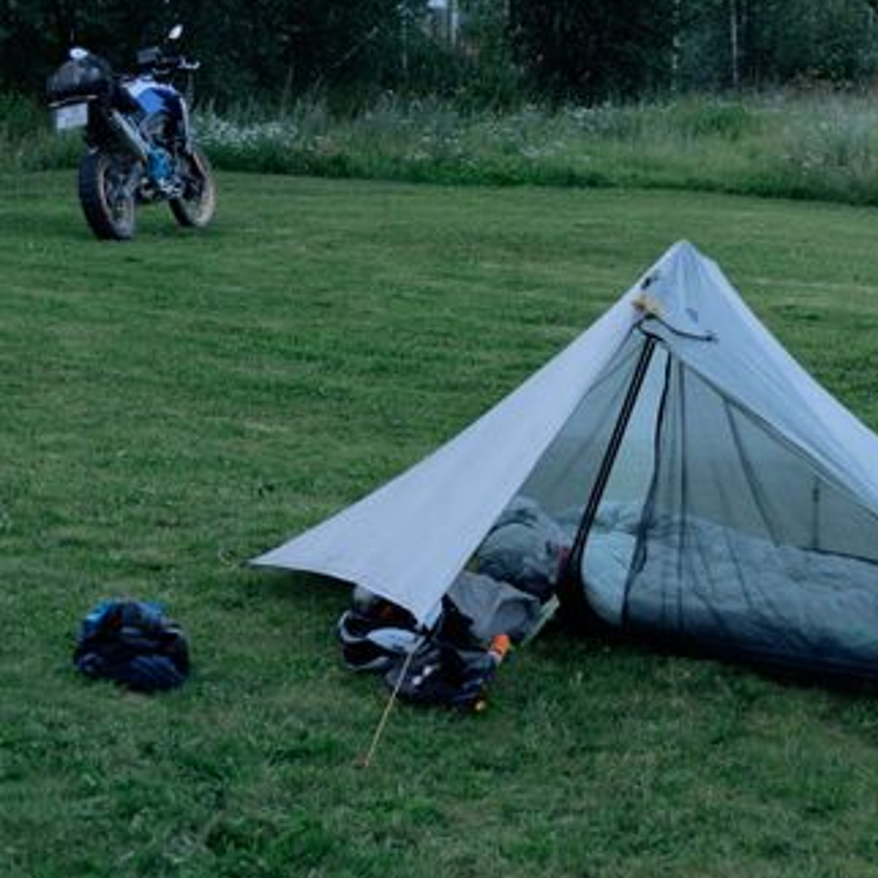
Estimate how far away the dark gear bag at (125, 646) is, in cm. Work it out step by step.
Opposite edges: (72, 654), (190, 654)
Physical size ≈ 32.1 cm
Apparent size = 190 − 72 = 118 px
Focal length ≈ 2150 px
Distance from the camera = focal length × physical size / apparent size = 2150 × 32.1 / 118 = 584.9 cm
